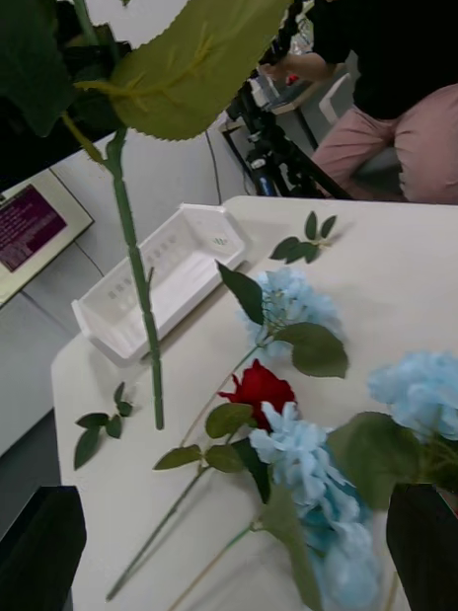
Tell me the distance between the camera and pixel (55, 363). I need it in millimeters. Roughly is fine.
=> approx. 1034 millimeters
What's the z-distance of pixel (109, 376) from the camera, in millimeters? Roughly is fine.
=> approx. 804 millimeters
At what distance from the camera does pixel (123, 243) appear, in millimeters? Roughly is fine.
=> approx. 2538 millimeters
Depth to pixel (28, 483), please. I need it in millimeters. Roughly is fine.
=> approx. 2156 millimeters
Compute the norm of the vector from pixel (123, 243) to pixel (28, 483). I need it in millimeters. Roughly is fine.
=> approx. 1525 millimeters
